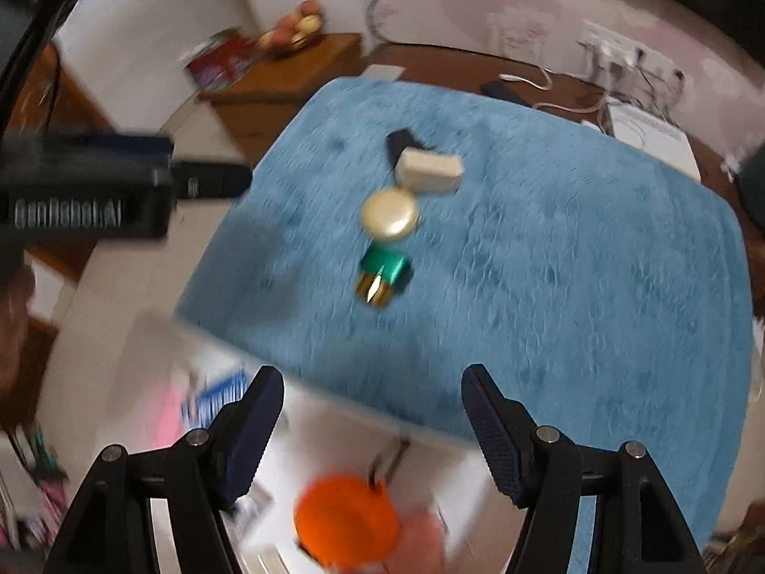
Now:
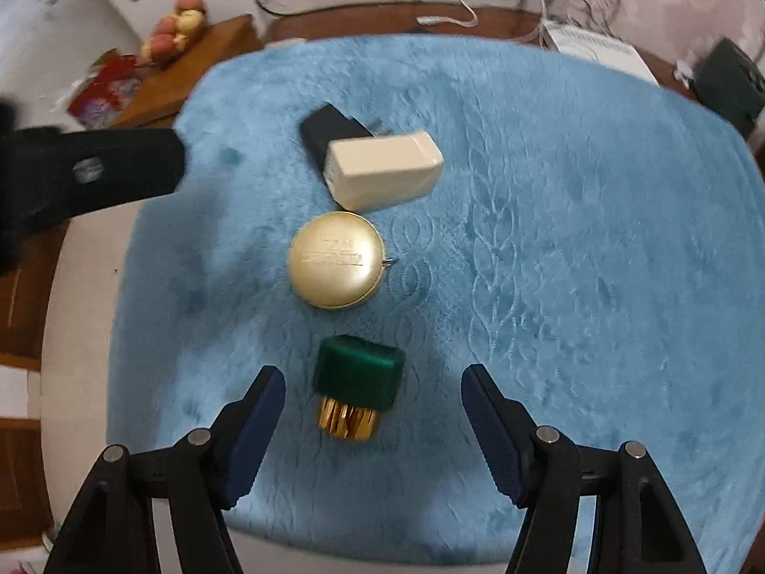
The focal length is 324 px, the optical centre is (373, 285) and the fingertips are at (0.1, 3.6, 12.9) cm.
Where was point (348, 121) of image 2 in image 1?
[417, 142]
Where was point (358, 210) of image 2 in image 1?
[409, 191]
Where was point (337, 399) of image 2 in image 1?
[370, 273]
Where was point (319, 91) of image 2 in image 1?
[404, 118]
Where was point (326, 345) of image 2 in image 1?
[373, 245]
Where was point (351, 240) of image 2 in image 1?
[401, 205]
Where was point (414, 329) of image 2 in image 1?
[423, 260]
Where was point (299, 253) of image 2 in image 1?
[369, 204]
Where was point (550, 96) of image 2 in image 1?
[555, 152]
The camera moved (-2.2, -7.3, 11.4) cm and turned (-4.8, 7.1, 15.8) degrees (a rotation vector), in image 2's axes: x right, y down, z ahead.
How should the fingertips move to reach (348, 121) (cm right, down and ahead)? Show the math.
Same point in image 1: (417, 142)
Lens distortion: too large to triangulate
Depth ≈ 18.0 cm
Right of the camera ≈ -1.5 cm
Down from the camera ≈ -10.0 cm
From the fingertips = (right, down, depth) − fingertips = (-1.5, -10.0, 18.0) − (0.1, 3.6, 12.9) = (-1.6, -13.6, 5.1) cm
Between the fingers? no
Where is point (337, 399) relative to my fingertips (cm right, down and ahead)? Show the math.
Same point in image 1: (370, 273)
Lens distortion: small
Without the rotation = (370, 273) rotated by (4.8, -7.1, -15.8) degrees = (323, 253)
Shift in y = 253 − 399 = -146 px
Pixels from centre = 253 − 285 = -32 px
Depth = (focal length × move down − pixels from centre × move ahead) ÷ shift = (324 × (-7.3) − (-32) × 11.4) ÷ (-146) = (-2365.2 − (-364.8)) ÷ (-146) = -2000.4 ÷ (-146) = 13.7 cm
Right of the camera ≈ -1.6 cm
Down from the camera ≈ 5.0 cm
From the fingertips = (right, down, depth) − fingertips = (-1.6, 5.0, 13.7) − (0.1, 3.6, 12.9) = (-1.7, 1.4, 0.8) cm
Between the fingers? maybe
